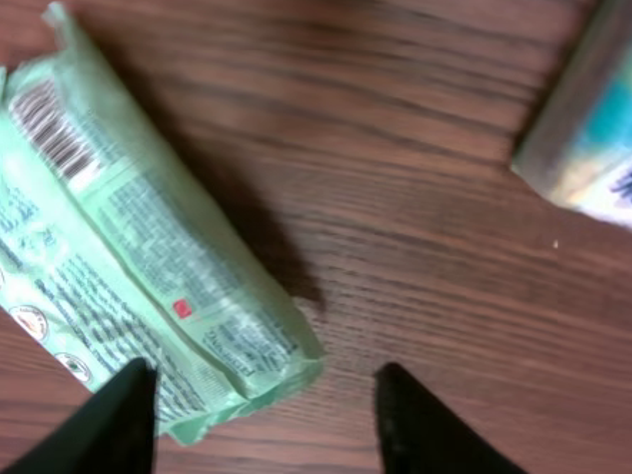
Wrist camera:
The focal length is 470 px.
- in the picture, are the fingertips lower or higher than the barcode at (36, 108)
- Lower.
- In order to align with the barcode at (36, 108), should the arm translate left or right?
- Left.
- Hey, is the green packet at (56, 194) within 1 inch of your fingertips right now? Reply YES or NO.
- NO.
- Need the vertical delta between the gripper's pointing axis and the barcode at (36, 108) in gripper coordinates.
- 1.9 inches up.
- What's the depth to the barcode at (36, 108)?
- 4.5 inches.
